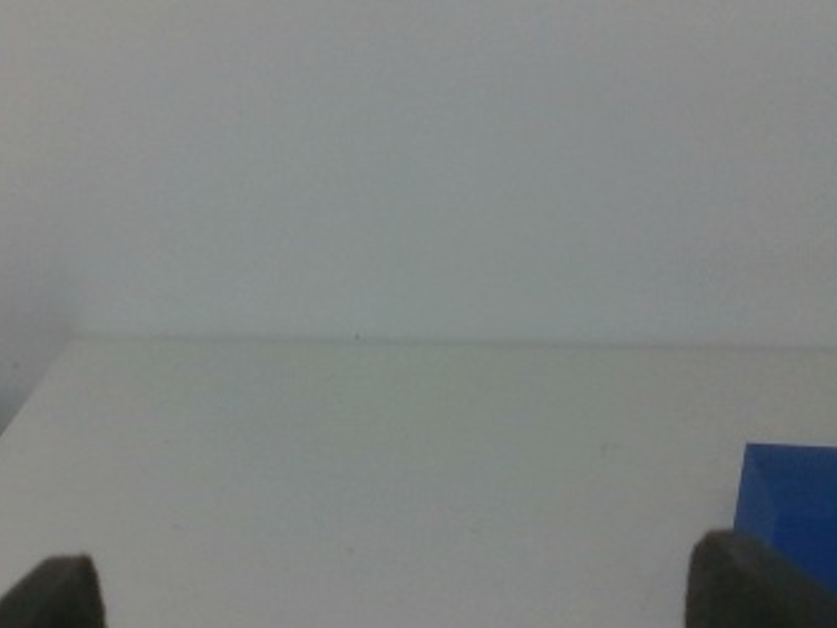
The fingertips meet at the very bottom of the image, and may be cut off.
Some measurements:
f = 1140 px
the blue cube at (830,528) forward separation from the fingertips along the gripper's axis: 23.4 centimeters
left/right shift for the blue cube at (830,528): 15.2 centimeters right
